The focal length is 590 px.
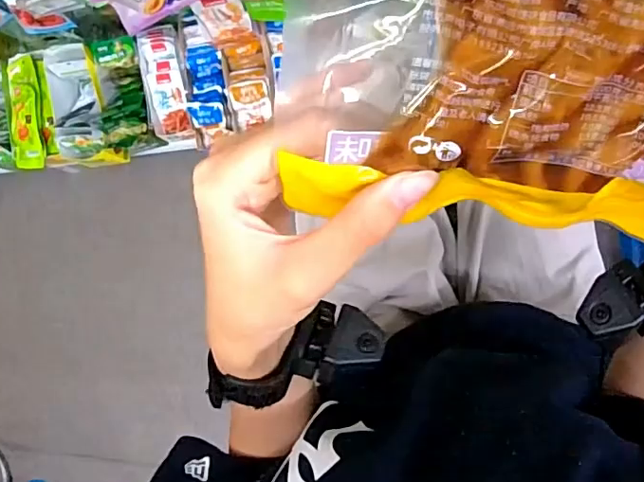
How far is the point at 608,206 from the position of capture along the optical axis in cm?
21.9

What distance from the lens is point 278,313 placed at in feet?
0.740

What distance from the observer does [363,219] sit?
19.7cm

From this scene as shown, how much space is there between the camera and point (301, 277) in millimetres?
212

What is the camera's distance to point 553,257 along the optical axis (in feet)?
1.881

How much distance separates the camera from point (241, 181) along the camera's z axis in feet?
0.672

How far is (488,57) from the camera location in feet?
0.507

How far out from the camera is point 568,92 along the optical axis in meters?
0.158
